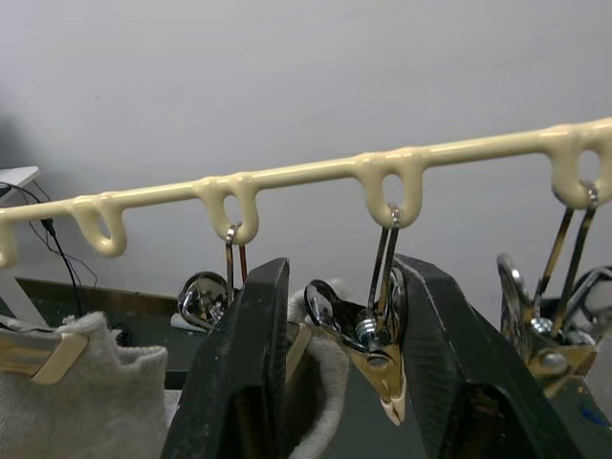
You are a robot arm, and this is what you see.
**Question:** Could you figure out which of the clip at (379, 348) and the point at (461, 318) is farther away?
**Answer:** The clip at (379, 348)

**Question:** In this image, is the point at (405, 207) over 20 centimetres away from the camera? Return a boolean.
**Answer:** False

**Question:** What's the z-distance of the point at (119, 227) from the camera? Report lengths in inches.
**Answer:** Around 4.5 inches

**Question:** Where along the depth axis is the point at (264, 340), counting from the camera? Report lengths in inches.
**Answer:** Around 2.6 inches

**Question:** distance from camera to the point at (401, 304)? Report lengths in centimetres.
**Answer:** Around 8.8 centimetres

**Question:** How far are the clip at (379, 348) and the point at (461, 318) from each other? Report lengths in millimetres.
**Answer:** Around 33 millimetres

